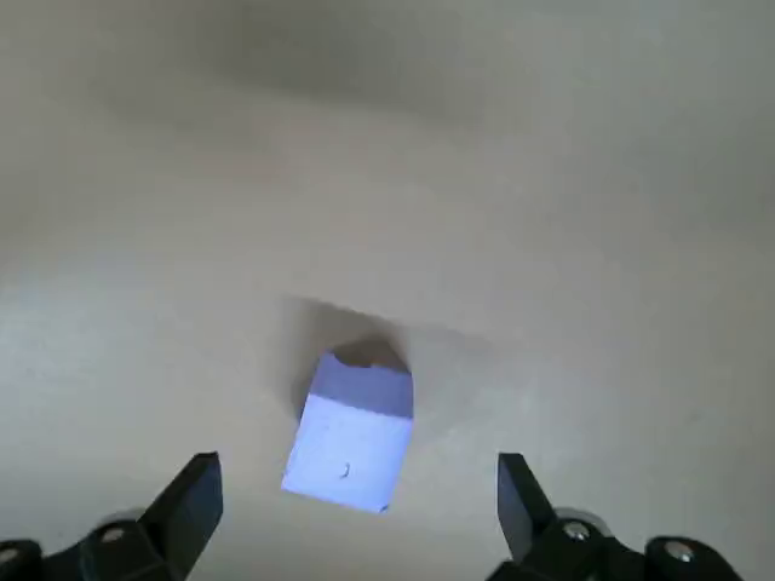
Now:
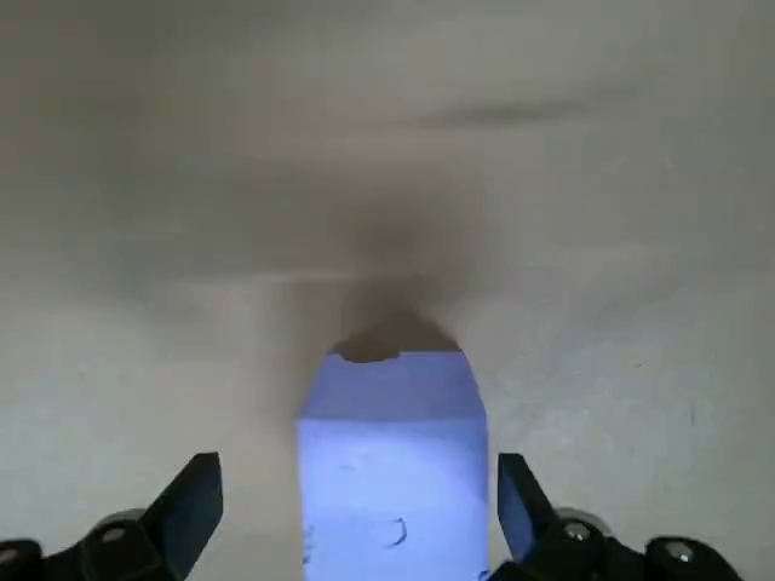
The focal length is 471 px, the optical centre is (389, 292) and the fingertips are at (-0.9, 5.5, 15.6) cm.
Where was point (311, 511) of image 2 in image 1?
[298, 446]
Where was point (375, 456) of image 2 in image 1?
[344, 430]
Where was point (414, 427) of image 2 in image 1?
[370, 414]
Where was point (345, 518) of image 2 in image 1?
[318, 455]
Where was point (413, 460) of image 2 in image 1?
[363, 437]
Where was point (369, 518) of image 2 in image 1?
[331, 458]
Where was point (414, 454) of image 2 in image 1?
[366, 429]
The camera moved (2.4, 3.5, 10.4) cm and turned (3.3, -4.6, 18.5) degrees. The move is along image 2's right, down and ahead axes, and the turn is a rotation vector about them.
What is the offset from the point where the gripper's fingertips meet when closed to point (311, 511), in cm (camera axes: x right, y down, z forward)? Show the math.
Match in image 1: (298, 446)
Lens distortion: small
Corrected for the turn = (298, 446) rotated by (-3.3, 4.6, -18.5) degrees = (393, 490)
Shift in x = 393 - 311 = 82 px
Pixels from centre = 393 - 389 = 4 px
Depth = (focal length × move right - pixels from centre × move ahead) / shift = (471 × 2.4 - 4 × 10.4) / 82 = (1130.4 - 41.6) / 82 = 1088.8 / 82 = 13.3 cm
Right of the camera = (x - centre x) × depth / focal length = (311 - 389) × 13.3 / 471 = -2.2 cm
Down from the camera = (y - centre y) × depth / focal length = (511 - 292) × 13.3 / 471 = 6.2 cm
Offset = (right, down, depth) - fingertips = (-2.2, 6.2, 13.3) - (-0.9, 5.5, 15.6) = (-1.3, 0.7, -2.3) cm
Between the fingers? yes
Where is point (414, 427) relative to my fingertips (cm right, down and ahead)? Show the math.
Match in image 1: (370, 414)
Lens distortion: small
Corrected for the turn = (370, 414) rotated by (-3.3, 4.6, -18.5) degrees = (452, 437)
Shift in x = 452 - 414 = 38 px
Pixels from centre = 452 - 389 = 63 px
Depth = (focal length × move right - pixels from centre × move ahead) / shift = (471 × 2.4 - 63 × 10.4) / 38 = (1130.4 - 655.2) / 38 = 475.2 / 38 = 12.5 cm
Right of the camera = (x - centre x) × depth / focal length = (414 - 389) × 12.5 / 471 = 0.7 cm
Down from the camera = (y - centre y) × depth / focal length = (427 - 292) × 12.5 / 471 = 3.6 cm
Offset = (right, down, depth) - fingertips = (0.7, 3.6, 12.5) - (-0.9, 5.5, 15.6) = (1.6, -1.9, -3.1) cm
Between the fingers? no
